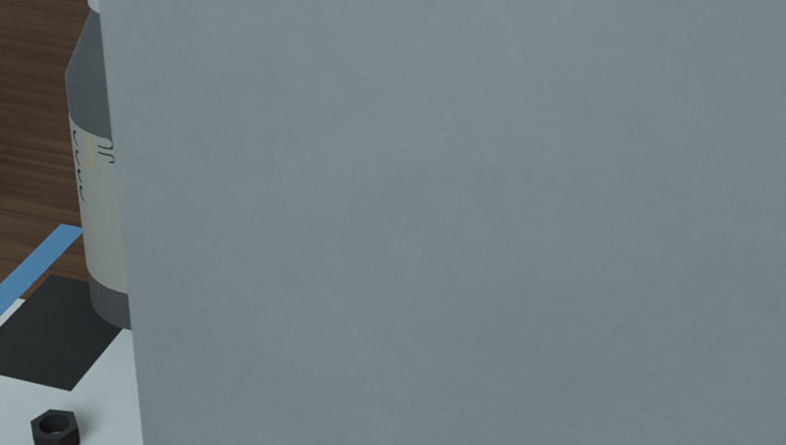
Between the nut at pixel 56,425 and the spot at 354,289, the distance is seven inches.
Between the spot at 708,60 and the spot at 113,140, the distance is five inches.
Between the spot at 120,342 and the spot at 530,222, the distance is nine inches.
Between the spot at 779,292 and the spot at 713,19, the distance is two inches.
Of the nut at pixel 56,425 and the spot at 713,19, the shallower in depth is the spot at 713,19.
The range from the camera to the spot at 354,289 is eleven inches.
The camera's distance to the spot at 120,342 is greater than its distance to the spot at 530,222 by eight inches.
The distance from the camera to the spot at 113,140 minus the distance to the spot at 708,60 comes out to two inches.
